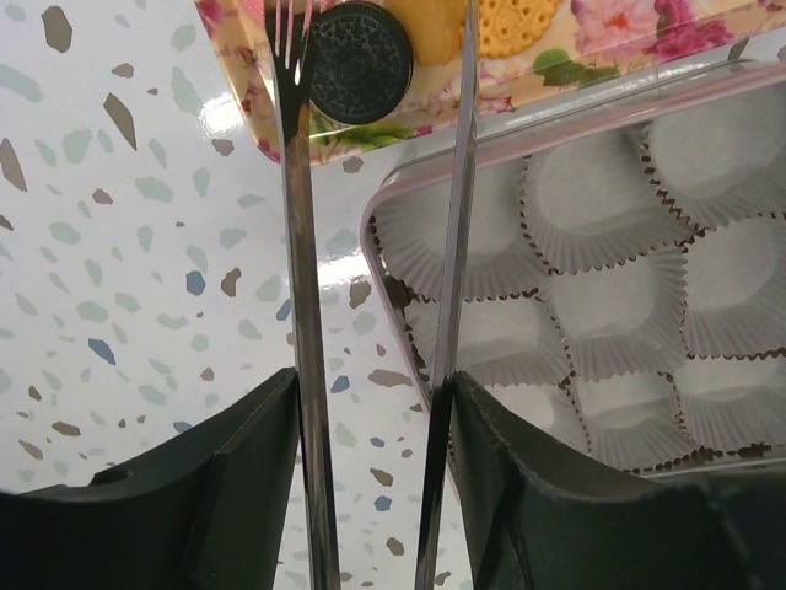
Q1. Is the floral tray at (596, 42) left or right of the gripper, and by how much? Answer in mm.
A1. From here, 90 millimeters right.

Q2. In order to align with the orange cookie at (511, 23), should the arm translate left or right?
A2. The answer is right.

Q3. Please report the distance between the lens and the floral tray. Answer in mm.
A3. It's roughly 197 millimeters from the lens.

